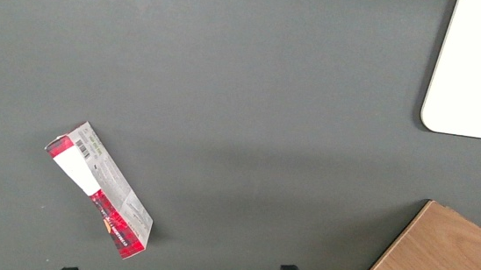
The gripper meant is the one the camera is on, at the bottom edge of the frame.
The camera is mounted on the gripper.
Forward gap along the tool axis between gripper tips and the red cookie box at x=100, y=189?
33.3 centimetres
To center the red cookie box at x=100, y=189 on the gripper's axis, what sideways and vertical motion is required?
left by 13.6 centimetres, down by 4.6 centimetres
